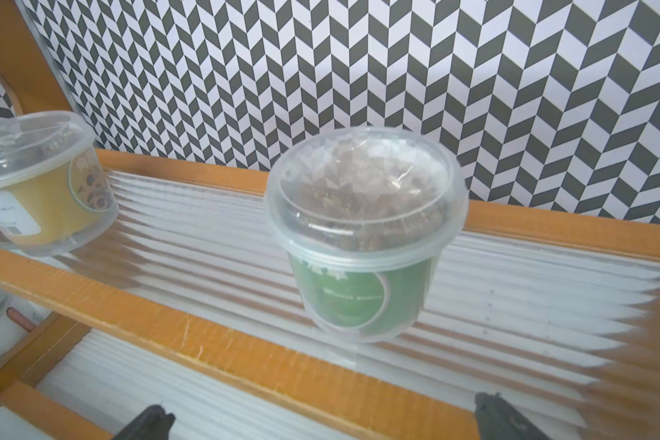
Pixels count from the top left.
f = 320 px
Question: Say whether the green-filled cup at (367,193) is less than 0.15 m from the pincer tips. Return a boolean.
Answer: true

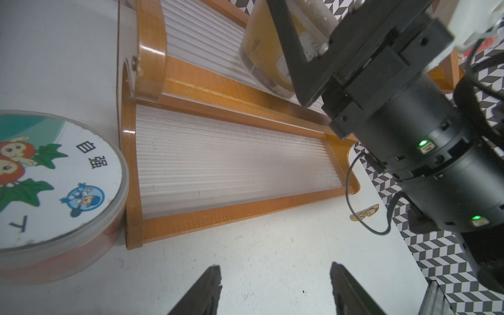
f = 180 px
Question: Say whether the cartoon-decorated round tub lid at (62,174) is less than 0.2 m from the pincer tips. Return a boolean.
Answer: true

